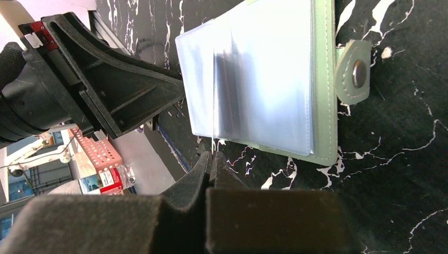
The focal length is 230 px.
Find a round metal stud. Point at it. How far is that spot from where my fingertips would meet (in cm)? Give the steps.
Where the fingertips would meet: pixel (212, 156), depth ≈ 14.9 cm
Round metal stud: pixel (360, 67), depth ≈ 9.9 cm
Forward = object depth − fingertip depth = 9.9 − 14.9 = -5.0 cm
Right of the fingertips ≈ 6.7 cm
Down from the fingertips ≈ -4.5 cm
Straight-line distance = √(forward² + right² + down²) = √((-5.0)² + 6.7² + (-4.5)²) = 9.5 cm
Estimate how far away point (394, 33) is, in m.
0.096
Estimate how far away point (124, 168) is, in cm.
61.0
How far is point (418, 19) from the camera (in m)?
0.089
